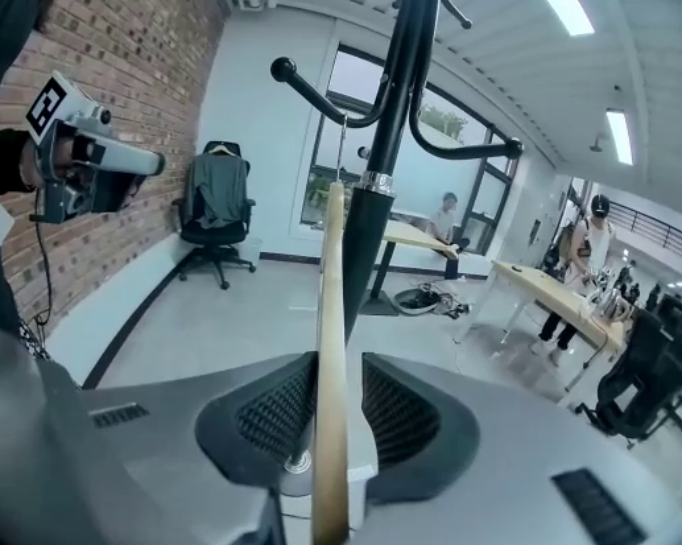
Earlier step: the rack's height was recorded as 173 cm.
Which one is farther, camera-wise: the coat rack at 397,108 or the surface at 519,322? The surface at 519,322
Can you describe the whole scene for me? A gripper is in the foreground beside a black coat rack, in a bright room with a brick wall on the left and windows at the back. An office chair with a grey garment on it stands near the wall. Two people are in the background near light wooden tables, one of them seated by the window.
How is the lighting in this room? Bright, with cool white light
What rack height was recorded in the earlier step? 173 cm
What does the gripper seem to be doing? Handling a hanger at a coat rack
